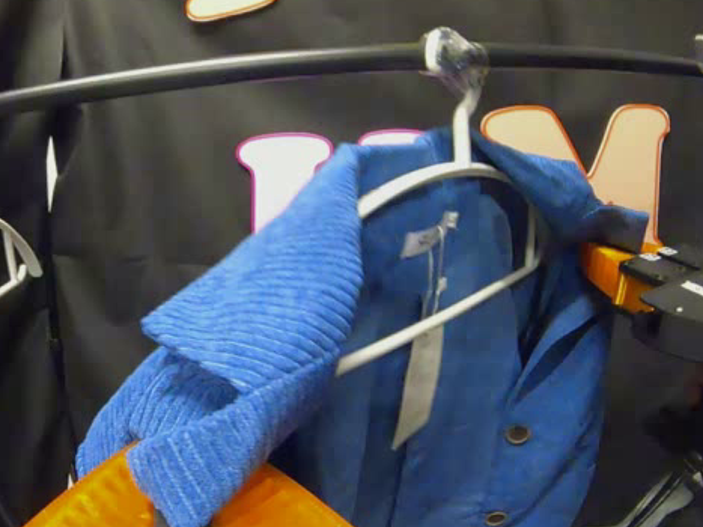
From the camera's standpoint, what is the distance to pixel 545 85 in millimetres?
666

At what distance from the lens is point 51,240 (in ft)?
2.36

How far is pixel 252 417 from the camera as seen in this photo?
105mm

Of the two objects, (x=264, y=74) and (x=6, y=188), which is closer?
(x=264, y=74)

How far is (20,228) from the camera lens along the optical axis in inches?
24.99

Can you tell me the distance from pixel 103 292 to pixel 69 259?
0.09 m

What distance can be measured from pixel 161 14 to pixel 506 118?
61.7cm

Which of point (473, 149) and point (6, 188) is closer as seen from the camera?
point (473, 149)

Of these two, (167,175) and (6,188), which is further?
(167,175)

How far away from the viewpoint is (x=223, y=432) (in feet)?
0.33

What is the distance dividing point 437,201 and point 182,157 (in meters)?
0.60

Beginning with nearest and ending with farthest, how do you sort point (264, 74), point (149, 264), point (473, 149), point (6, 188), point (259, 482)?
1. point (259, 482)
2. point (264, 74)
3. point (473, 149)
4. point (6, 188)
5. point (149, 264)

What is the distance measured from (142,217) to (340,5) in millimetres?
531

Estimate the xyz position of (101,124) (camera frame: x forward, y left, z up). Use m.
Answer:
(0.709, 0.418, 0.273)

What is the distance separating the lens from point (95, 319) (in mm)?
766

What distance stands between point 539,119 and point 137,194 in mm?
674

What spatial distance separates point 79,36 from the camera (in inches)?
26.19

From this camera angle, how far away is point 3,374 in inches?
25.39

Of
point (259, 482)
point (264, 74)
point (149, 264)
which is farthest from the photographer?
point (149, 264)

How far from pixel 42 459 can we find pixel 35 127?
0.73 m

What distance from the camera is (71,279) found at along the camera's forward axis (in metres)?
0.74

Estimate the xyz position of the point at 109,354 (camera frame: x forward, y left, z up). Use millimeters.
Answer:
(780, 425, -200)

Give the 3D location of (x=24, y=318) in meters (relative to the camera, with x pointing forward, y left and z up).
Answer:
(0.682, 0.546, -0.124)
